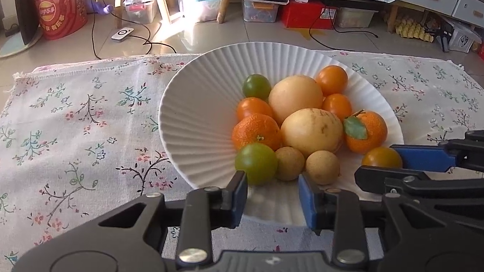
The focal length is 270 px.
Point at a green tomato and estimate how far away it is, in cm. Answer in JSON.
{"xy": [255, 158], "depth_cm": 17.5}
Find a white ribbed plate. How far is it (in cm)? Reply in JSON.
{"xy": [200, 100], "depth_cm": 23.1}
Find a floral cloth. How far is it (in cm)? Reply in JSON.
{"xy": [78, 147], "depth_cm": 20.0}
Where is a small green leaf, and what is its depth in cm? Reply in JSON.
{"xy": [355, 129], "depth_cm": 20.4}
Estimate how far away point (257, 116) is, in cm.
20.3
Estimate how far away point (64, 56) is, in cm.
79.3
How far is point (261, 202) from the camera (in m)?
0.166
